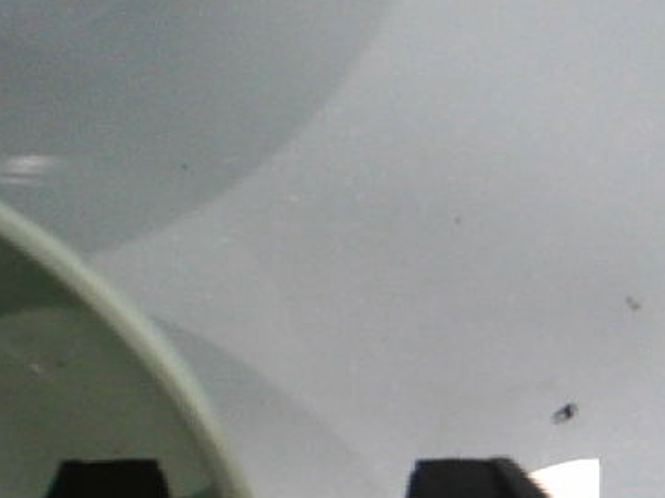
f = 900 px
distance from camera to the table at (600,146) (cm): 15.8
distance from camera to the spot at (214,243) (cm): 15.6
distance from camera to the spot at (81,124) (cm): 15.3
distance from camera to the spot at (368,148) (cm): 15.7
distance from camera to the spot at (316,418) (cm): 15.9
